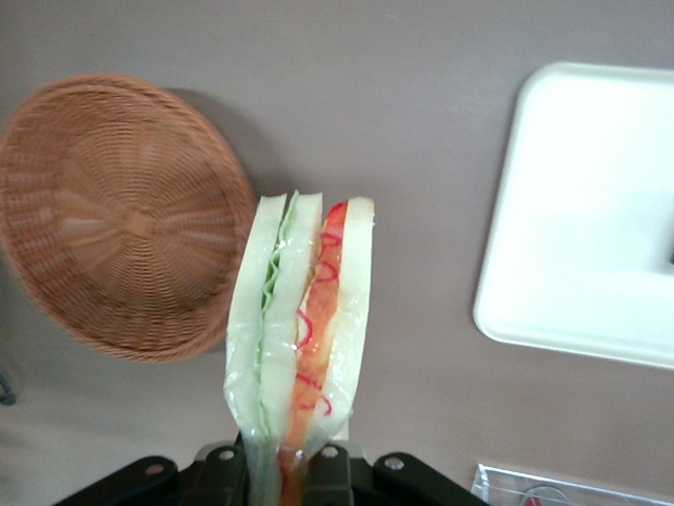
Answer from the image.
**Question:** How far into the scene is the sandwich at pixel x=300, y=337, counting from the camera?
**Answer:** 13.3 cm

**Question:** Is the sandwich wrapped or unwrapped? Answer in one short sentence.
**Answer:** The sandwich is wrapped in clear plastic.

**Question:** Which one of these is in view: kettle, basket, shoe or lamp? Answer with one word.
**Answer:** Basket

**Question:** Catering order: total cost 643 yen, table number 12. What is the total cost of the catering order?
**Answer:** 643 yen

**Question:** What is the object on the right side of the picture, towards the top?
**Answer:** A white tray

